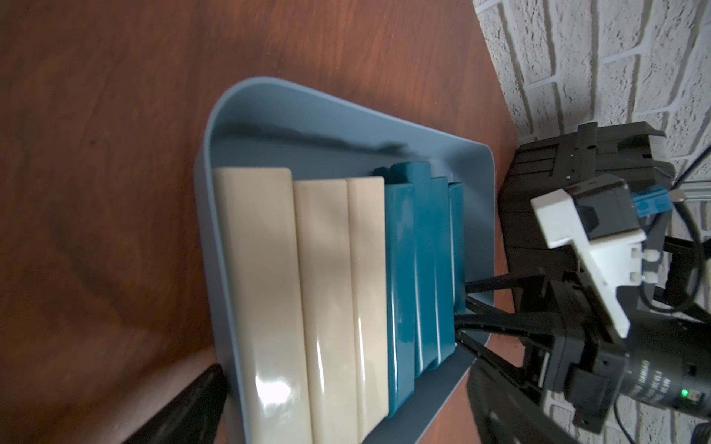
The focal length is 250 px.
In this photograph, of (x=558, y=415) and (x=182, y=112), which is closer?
(x=182, y=112)

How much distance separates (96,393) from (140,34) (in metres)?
0.117

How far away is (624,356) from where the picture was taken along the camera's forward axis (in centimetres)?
15.4

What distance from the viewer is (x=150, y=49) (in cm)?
9.1

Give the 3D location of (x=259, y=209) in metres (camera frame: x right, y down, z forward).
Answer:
(-0.031, -0.005, 0.085)

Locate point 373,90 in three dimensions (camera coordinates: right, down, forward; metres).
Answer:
(0.016, -0.092, 0.180)

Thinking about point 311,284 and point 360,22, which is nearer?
point 311,284

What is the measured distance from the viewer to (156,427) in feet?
0.208

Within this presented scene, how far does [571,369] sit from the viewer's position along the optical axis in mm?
169

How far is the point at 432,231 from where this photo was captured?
0.178 m

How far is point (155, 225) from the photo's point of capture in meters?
0.093

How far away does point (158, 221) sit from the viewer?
0.307 ft

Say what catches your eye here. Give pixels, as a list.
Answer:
- storage box [307, 126]

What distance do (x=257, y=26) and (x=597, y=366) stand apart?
0.885ft

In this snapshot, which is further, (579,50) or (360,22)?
(579,50)

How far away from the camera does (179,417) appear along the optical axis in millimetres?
68

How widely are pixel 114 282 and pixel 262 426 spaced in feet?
0.228

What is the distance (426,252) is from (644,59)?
48.9 centimetres
